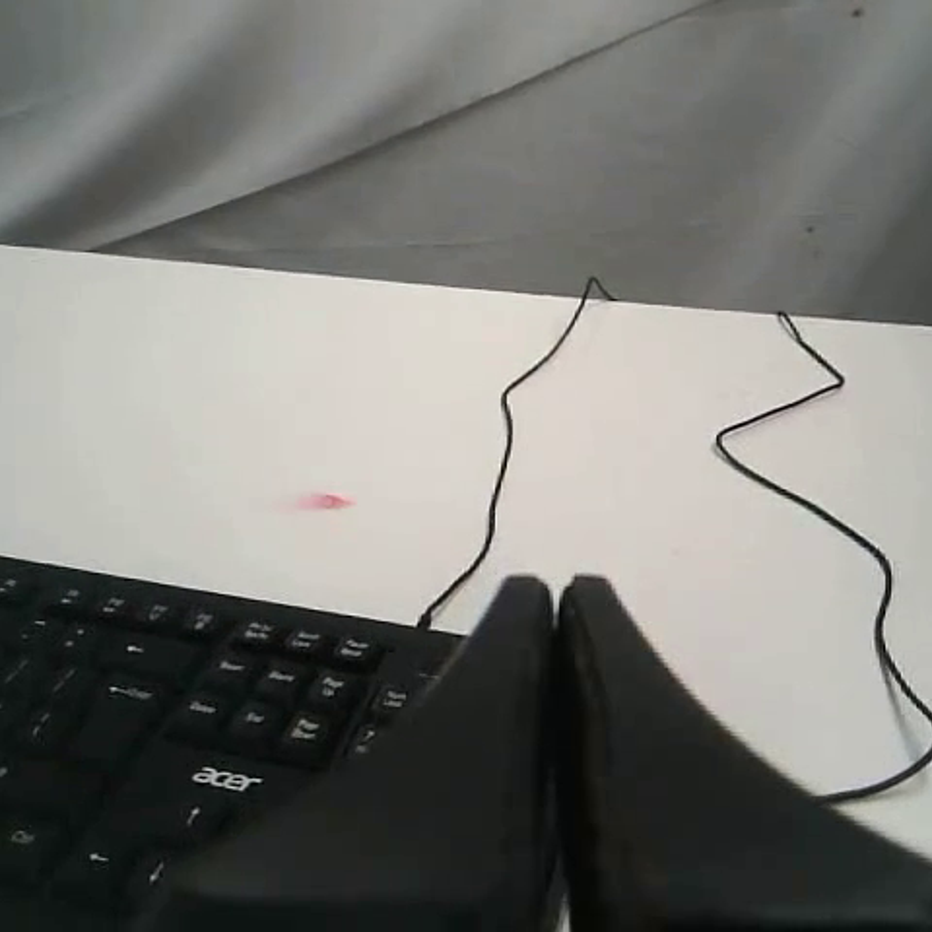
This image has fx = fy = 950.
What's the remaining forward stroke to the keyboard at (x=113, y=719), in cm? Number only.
16.4
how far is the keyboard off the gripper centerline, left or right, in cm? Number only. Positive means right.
-14.1
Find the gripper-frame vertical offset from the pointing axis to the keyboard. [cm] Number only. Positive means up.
-12.7
